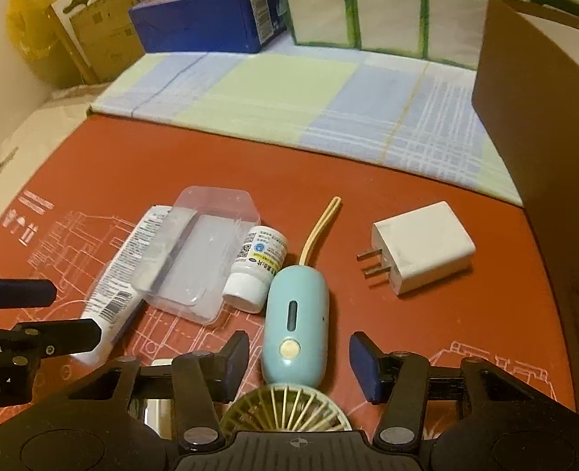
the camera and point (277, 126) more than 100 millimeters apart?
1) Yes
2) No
1) Yes
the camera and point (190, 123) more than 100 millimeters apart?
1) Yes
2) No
1) Yes
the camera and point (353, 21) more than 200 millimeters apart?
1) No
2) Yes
2) Yes
